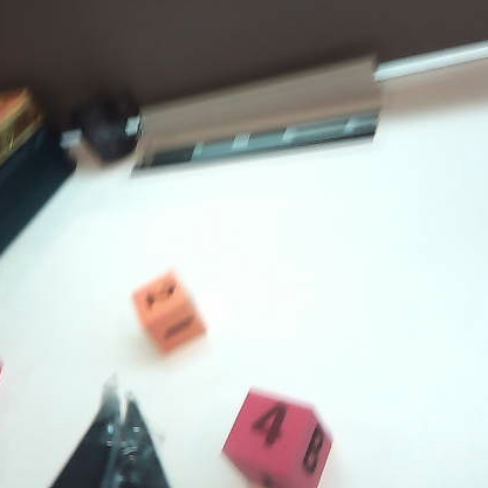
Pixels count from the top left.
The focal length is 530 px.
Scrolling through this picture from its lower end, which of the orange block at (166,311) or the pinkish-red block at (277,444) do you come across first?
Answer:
the pinkish-red block
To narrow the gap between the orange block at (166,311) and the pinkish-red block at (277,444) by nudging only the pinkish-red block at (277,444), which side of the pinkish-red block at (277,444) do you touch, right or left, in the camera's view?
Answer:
right
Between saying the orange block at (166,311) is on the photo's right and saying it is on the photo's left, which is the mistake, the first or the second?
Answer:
the first
